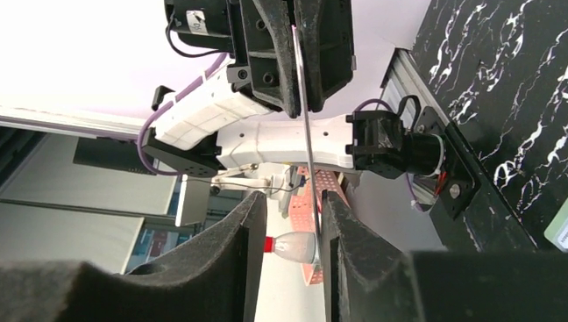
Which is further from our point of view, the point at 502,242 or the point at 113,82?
the point at 113,82

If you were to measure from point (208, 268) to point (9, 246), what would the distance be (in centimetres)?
356.8

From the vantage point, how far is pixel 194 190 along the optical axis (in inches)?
44.93

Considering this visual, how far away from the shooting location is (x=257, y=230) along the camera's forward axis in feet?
0.38

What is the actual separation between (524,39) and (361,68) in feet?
1.34

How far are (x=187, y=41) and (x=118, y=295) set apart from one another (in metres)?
0.31

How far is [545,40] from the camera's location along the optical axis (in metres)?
0.38

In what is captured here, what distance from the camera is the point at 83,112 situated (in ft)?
2.73

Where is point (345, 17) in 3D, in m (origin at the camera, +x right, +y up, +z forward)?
(0.036, 0.084, 0.217)

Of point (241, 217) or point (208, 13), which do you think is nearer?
point (241, 217)

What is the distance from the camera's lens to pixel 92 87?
80.0 centimetres

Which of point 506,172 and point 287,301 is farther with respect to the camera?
point 287,301

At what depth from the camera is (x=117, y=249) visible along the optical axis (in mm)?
3051

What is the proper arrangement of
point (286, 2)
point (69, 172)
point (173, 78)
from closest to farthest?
1. point (286, 2)
2. point (173, 78)
3. point (69, 172)

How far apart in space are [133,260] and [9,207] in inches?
43.77

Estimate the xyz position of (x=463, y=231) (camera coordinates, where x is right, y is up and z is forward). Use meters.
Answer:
(0.235, -0.092, 0.481)

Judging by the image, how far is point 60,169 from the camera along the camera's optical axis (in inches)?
136.65

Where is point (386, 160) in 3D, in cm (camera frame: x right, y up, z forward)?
(13.9, 0.1, 50.1)

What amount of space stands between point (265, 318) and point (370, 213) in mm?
1872

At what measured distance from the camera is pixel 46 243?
3.01m

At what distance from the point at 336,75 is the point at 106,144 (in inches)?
35.24

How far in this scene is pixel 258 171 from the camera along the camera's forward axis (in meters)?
1.58

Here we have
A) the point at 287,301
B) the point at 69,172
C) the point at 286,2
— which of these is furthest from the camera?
the point at 69,172
